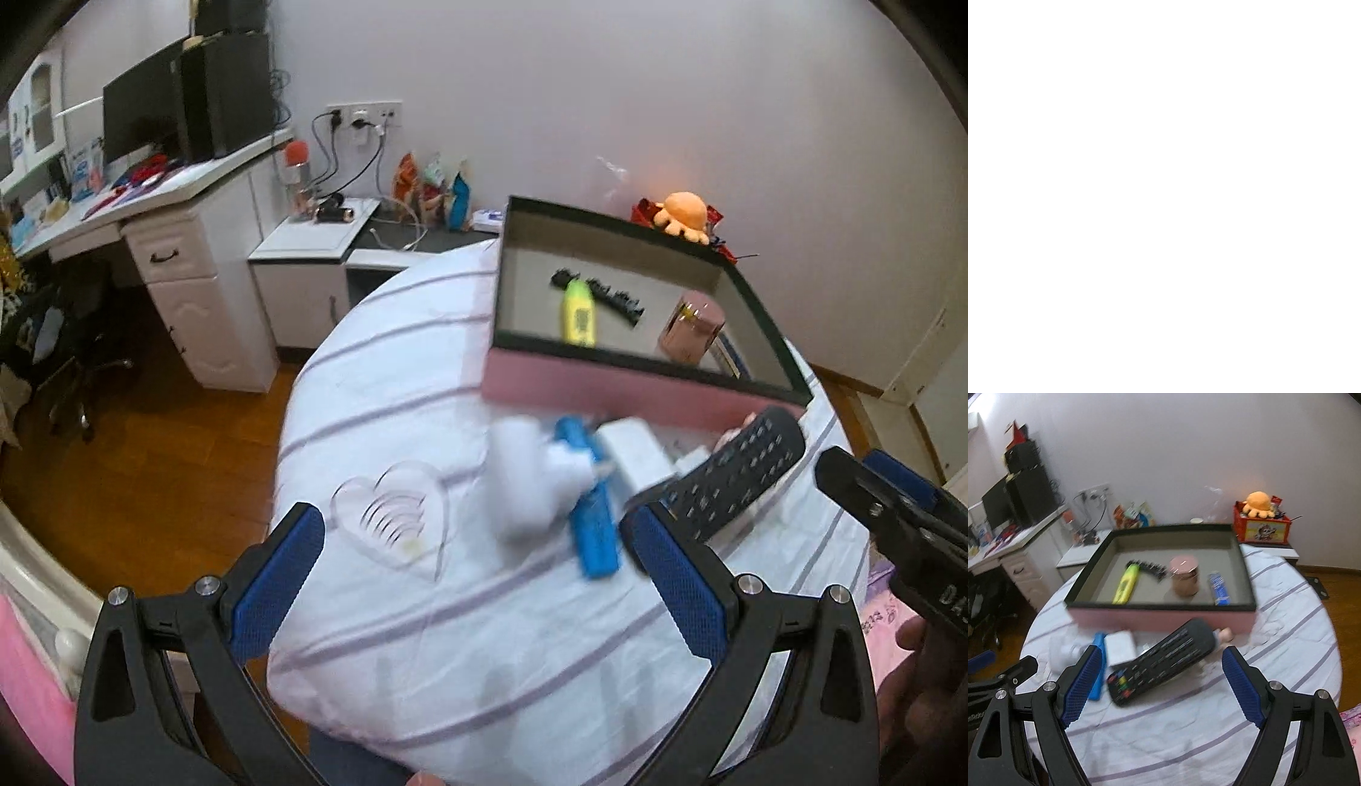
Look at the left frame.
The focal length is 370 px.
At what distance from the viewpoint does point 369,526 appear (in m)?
0.19

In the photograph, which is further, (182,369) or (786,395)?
(182,369)

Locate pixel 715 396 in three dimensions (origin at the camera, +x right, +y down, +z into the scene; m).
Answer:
(0.174, -0.001, 0.230)

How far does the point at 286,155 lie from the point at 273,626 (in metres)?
1.16

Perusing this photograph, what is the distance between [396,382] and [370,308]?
92 millimetres

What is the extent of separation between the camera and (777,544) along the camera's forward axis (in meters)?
0.20

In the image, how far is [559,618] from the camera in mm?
167

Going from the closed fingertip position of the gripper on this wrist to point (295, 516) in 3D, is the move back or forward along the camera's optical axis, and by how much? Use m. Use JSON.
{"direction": "back", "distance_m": 0.034}

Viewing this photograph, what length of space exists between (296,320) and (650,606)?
3.768ft

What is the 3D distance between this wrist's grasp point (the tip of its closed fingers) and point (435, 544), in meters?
0.08

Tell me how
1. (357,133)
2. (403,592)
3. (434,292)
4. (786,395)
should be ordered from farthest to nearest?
1. (357,133)
2. (434,292)
3. (786,395)
4. (403,592)

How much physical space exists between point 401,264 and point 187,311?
639mm

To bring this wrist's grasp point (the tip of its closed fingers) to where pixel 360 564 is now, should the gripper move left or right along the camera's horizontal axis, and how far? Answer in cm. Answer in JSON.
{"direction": "left", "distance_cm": 6.1}

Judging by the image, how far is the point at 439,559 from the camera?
0.603 feet

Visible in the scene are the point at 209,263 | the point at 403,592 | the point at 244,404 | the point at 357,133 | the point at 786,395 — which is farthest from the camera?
the point at 244,404

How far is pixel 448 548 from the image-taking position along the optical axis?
0.19m

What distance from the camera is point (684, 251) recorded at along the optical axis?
37.3 cm

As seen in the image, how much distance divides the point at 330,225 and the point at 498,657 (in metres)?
1.12

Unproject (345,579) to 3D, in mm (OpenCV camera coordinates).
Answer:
(-68, 95, 170)

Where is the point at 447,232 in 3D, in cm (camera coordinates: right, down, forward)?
(-8.4, -49.8, 104.2)

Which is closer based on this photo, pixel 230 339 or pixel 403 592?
pixel 403 592

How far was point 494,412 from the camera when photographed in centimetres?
25.1

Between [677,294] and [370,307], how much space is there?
1.120 feet

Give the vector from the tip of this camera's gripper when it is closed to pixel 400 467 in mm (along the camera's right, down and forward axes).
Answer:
(-44, 7, 84)

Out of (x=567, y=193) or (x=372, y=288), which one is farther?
(x=567, y=193)

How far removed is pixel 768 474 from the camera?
18.3 centimetres

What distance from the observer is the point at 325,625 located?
154mm
